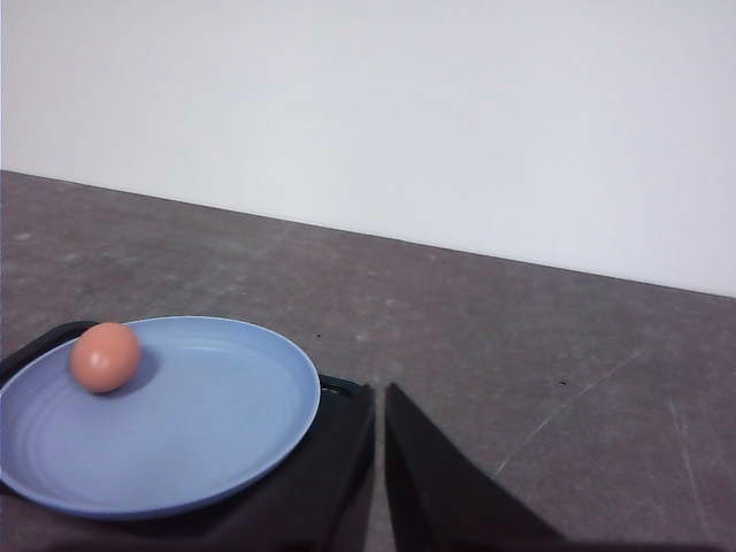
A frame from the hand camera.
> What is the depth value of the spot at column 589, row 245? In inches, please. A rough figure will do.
28 inches
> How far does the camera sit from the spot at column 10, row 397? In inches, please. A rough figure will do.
13 inches
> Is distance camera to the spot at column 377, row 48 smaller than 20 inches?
nope
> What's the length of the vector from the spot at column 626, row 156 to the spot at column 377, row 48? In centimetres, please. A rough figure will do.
34 centimetres
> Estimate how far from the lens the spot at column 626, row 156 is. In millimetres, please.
660 millimetres
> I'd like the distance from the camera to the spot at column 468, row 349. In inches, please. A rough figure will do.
20 inches
